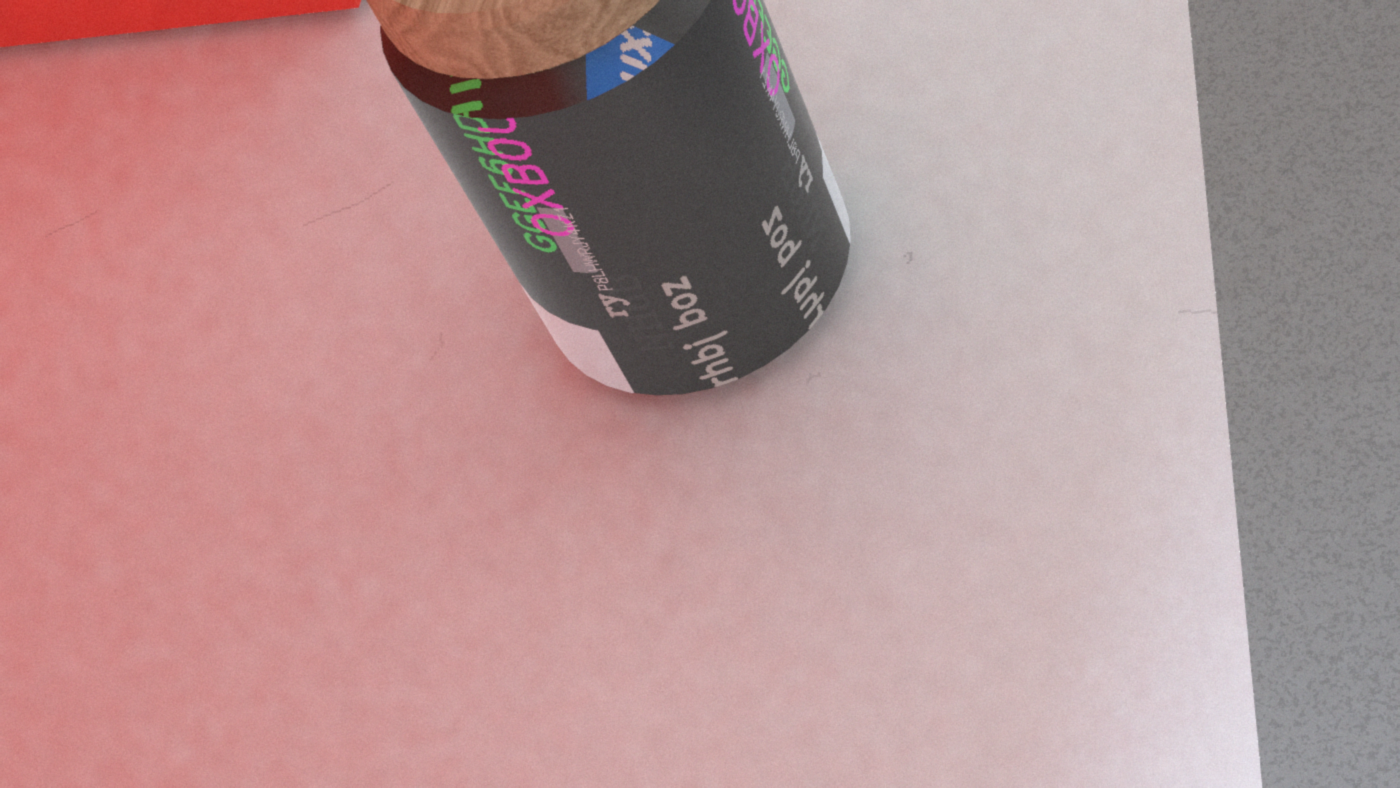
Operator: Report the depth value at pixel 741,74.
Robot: That's 373mm.
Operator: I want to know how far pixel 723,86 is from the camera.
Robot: About 370mm.
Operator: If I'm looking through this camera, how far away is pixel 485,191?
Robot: Its depth is about 382mm.
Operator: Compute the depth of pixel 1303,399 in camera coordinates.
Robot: 1086mm from the camera.
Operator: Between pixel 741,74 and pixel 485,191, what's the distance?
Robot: Just about 49mm.
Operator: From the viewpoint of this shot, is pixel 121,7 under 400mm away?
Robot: No
